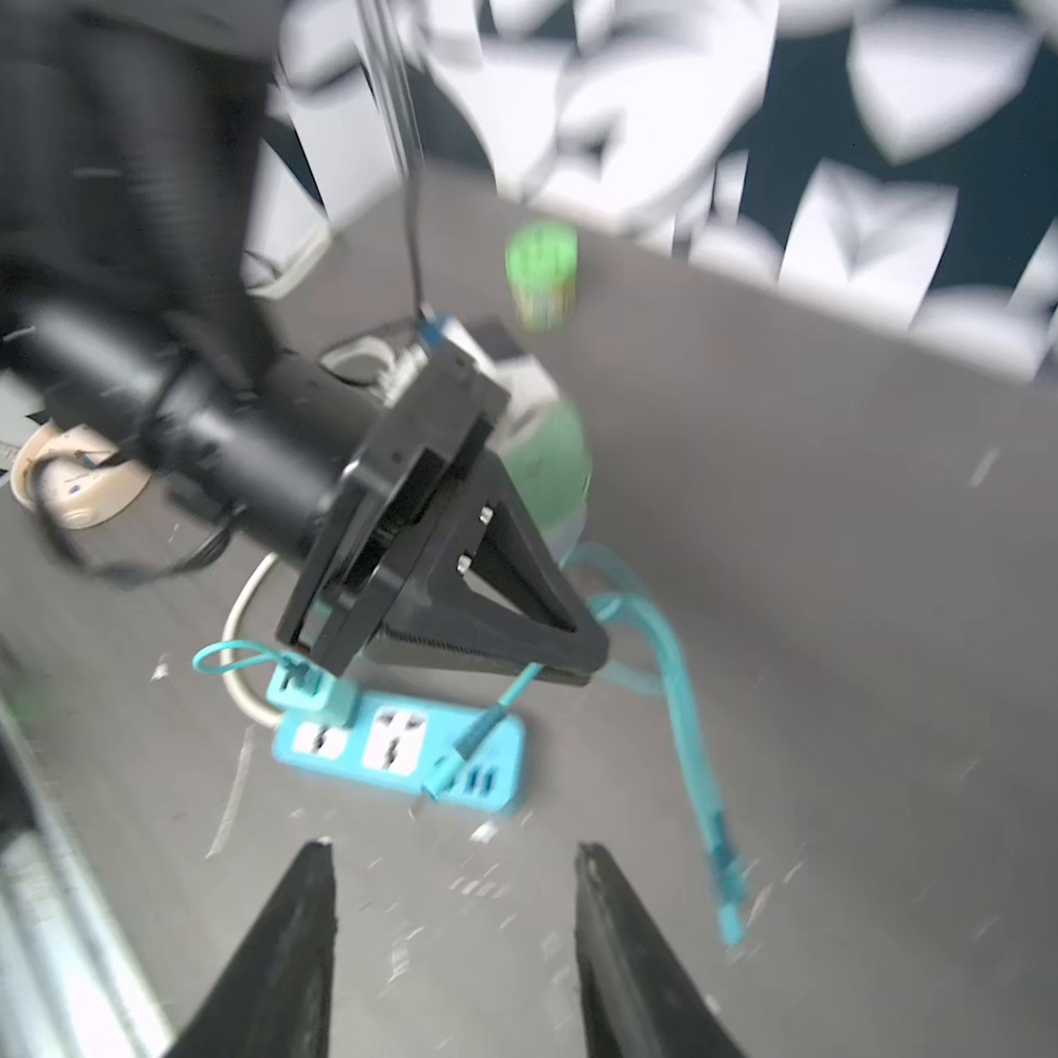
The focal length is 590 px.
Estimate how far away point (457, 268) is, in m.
0.679
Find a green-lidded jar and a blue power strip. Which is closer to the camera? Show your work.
Green-lidded jar: pixel (543, 248), depth ≈ 57.6 cm
Blue power strip: pixel (384, 751), depth ≈ 36.4 cm
Compare the depths: 36.4 < 57.6
Closer: blue power strip
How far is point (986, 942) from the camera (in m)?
0.294
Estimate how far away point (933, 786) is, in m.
0.332
